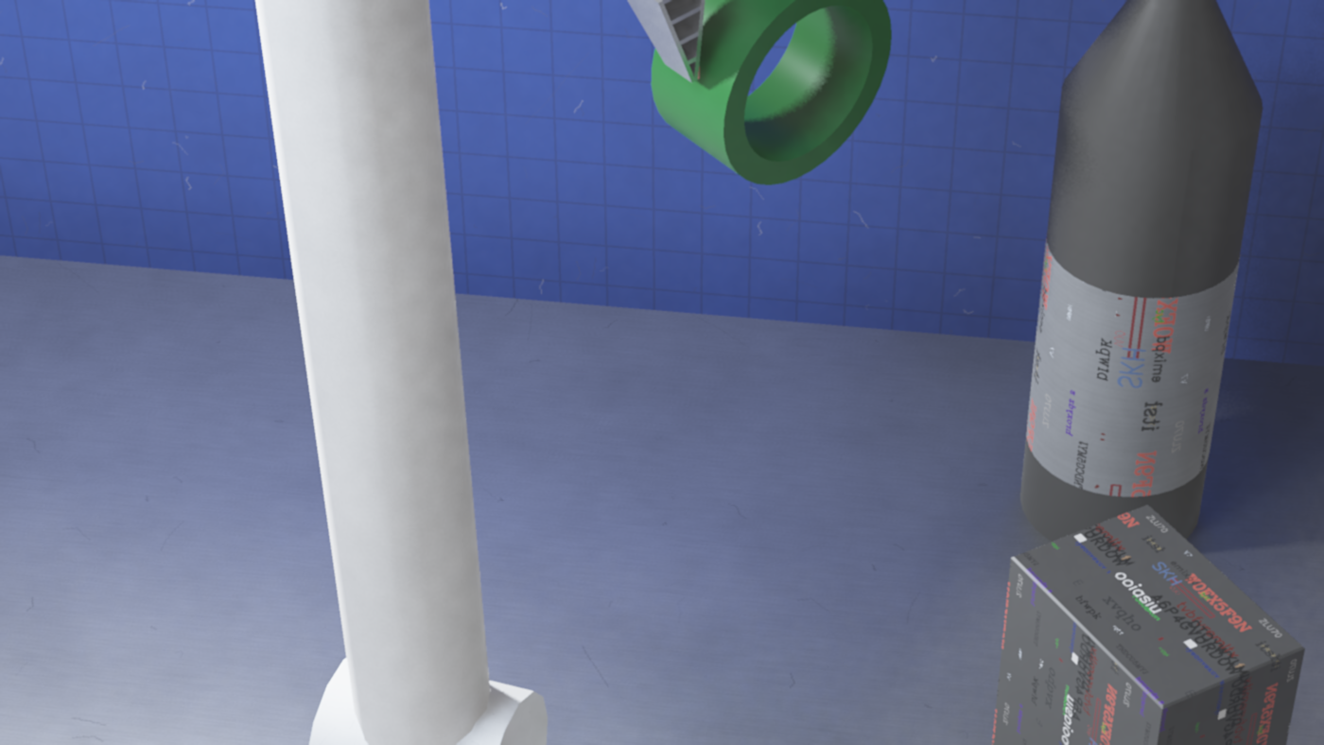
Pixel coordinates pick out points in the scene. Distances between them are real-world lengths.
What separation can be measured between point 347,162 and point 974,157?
0.739 meters

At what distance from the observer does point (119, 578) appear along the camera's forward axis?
1.242m

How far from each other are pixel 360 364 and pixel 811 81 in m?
0.478

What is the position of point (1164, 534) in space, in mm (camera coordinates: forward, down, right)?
(992, 62, 193)

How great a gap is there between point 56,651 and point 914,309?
20.45 inches

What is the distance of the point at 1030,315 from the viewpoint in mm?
1445

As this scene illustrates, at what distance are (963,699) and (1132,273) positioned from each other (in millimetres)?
207

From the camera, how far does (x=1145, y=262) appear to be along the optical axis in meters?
1.145

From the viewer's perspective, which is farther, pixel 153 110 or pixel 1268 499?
pixel 153 110

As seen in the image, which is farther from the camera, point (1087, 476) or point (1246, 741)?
point (1087, 476)

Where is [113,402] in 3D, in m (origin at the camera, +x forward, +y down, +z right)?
(1.353, 0.016, -0.287)

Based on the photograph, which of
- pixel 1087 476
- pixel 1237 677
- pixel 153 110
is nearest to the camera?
pixel 1237 677

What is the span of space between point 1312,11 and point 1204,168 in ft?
0.767

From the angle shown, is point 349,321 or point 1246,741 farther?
point 1246,741

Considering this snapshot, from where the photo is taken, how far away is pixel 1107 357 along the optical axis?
1.180 m

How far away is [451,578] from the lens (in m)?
0.806

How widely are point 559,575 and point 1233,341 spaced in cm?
42.9

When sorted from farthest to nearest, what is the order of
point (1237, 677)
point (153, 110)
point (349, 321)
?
point (153, 110) > point (1237, 677) > point (349, 321)

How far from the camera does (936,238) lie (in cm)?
142.4

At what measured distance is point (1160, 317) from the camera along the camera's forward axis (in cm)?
116.2

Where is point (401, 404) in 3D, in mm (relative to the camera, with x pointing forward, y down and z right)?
(754, 9, -76)

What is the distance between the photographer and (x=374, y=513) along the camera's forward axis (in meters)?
0.780

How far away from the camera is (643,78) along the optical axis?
1.391 meters
